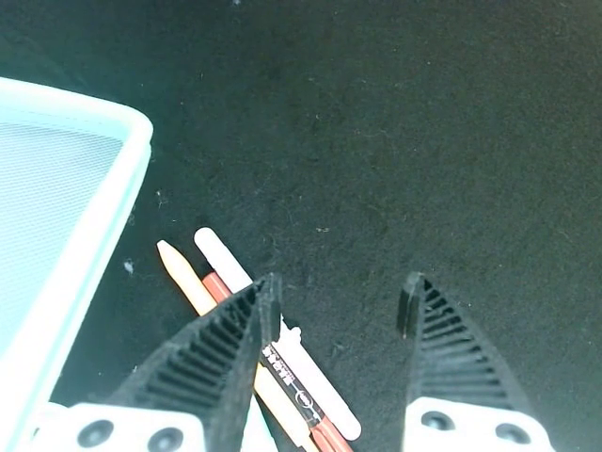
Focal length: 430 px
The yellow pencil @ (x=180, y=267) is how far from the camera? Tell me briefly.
24.6 cm, roughly.

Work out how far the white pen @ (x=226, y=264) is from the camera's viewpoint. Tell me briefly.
24.7 cm, roughly.

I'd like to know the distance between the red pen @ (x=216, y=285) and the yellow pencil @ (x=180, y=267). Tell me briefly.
Best guess: 2.4 cm.

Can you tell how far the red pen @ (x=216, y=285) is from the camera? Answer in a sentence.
It's 24.3 cm away.

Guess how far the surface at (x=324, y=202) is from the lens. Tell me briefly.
Depth: 26.0 cm.

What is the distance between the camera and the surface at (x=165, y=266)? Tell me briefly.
Maybe 25.1 cm.

